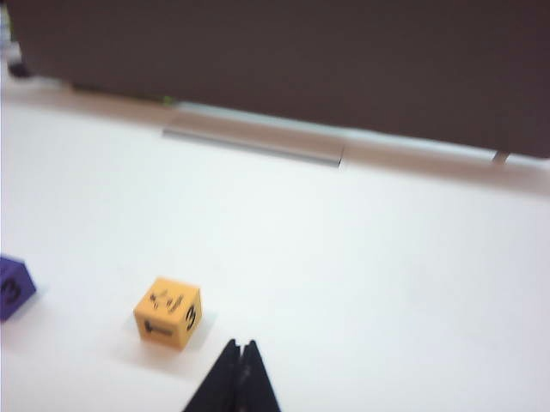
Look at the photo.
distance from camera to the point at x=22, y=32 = 885 mm
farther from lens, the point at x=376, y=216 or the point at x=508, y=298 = The point at x=376, y=216
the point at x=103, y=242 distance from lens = 537 mm
